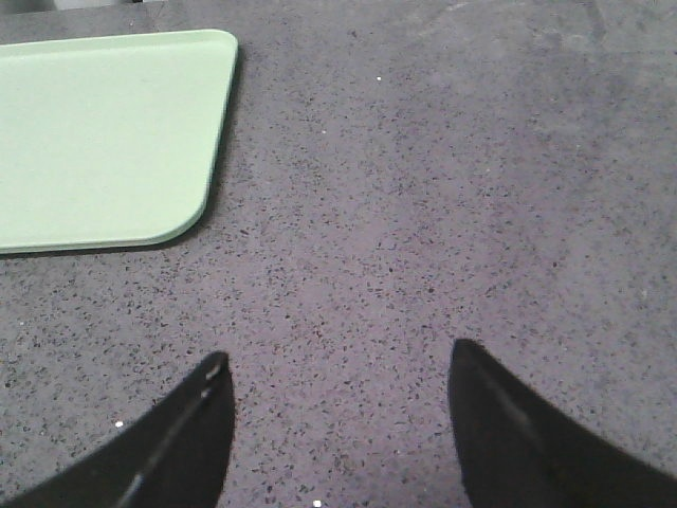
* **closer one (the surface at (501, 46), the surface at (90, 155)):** The surface at (90, 155).
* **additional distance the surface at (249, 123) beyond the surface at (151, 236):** 9.3 centimeters.
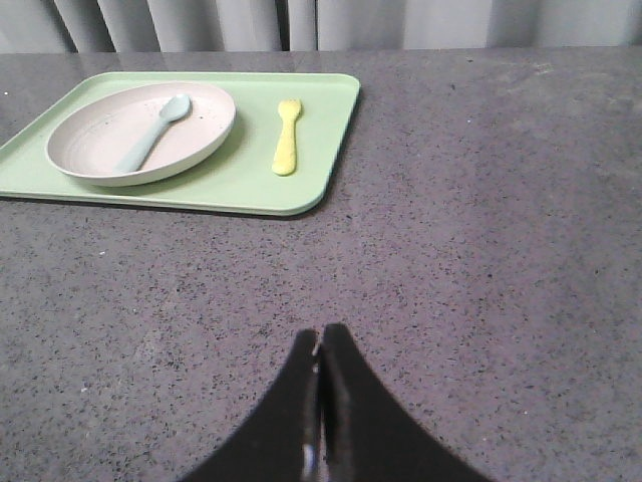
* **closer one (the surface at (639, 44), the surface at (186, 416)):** The surface at (186, 416).
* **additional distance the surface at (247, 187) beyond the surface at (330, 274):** 9.1 centimeters.
